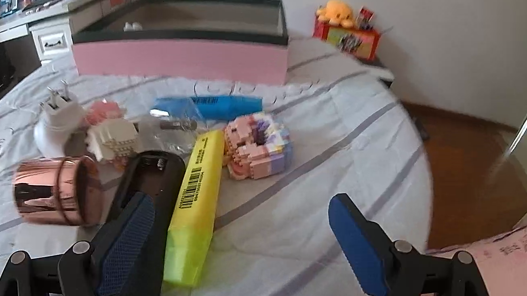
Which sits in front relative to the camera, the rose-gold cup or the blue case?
rose-gold cup
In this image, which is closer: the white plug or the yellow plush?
white plug
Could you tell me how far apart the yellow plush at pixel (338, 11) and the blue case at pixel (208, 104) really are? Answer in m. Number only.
1.107
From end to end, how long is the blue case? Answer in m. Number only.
0.091
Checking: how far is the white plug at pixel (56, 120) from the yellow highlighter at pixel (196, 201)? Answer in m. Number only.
0.118
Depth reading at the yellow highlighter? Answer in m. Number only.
0.132
